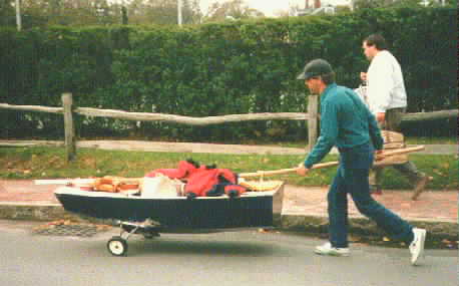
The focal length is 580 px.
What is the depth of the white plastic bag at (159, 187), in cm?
548.4
